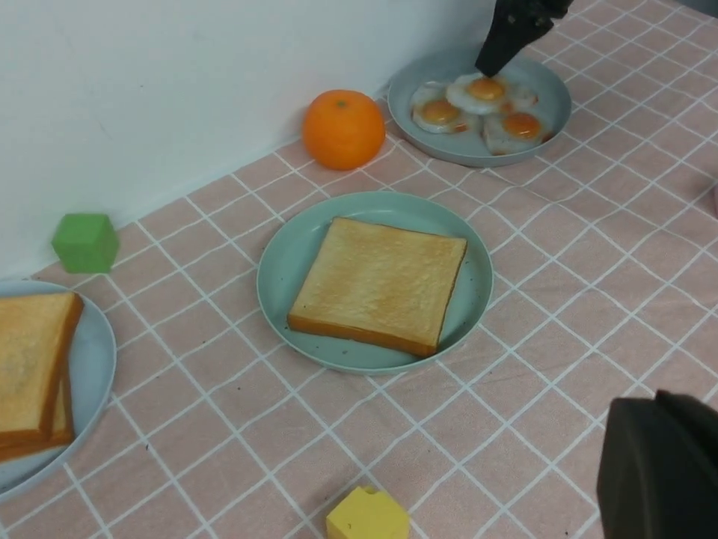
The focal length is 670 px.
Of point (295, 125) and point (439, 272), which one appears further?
point (295, 125)

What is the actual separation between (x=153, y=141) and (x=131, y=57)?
0.260 ft

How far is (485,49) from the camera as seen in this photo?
657 millimetres

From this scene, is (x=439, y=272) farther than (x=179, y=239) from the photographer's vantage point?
No

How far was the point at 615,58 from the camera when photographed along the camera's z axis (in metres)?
0.809

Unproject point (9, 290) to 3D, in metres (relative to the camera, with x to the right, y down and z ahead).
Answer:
(-0.284, 0.017, 0.568)

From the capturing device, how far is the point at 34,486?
0.464 meters

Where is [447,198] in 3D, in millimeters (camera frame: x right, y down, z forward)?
(87, -70, 659)

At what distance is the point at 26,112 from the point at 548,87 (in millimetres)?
499

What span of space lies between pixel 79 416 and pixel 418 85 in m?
0.477

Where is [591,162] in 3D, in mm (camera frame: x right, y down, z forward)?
(240, -111, 691)

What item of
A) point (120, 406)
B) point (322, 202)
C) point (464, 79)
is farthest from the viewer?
point (464, 79)

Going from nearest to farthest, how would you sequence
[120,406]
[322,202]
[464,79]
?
1. [120,406]
2. [322,202]
3. [464,79]

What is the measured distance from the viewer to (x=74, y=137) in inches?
21.80

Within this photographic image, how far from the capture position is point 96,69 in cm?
53.2

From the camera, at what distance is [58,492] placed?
46.0 centimetres

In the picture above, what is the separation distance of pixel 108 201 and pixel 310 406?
0.266 meters

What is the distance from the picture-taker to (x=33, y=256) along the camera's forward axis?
0.594 metres

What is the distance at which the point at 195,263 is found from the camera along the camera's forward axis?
607mm

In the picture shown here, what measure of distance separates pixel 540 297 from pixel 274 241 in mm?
231

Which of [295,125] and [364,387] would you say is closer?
[364,387]

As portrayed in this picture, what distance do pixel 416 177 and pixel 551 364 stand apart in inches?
9.70

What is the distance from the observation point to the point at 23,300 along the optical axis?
530 mm
